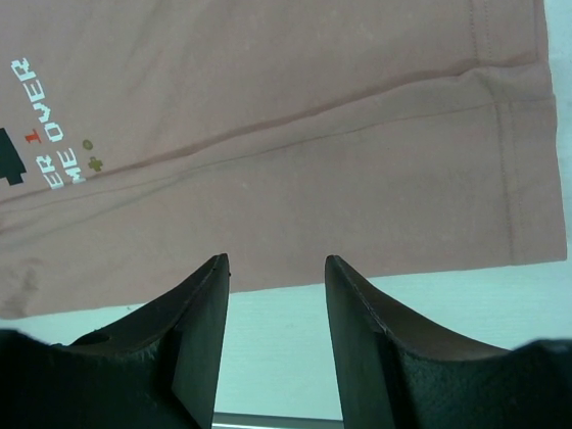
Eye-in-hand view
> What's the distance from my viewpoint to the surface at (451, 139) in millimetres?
218mm.
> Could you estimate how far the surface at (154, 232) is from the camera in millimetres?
285mm.
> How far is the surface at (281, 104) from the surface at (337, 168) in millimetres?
49mm.
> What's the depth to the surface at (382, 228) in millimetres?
247mm.
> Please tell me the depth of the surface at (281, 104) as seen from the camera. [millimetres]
231mm.
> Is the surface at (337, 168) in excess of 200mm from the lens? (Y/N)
Y.
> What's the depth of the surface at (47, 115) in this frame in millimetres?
266mm.
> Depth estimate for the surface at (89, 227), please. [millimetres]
296mm.
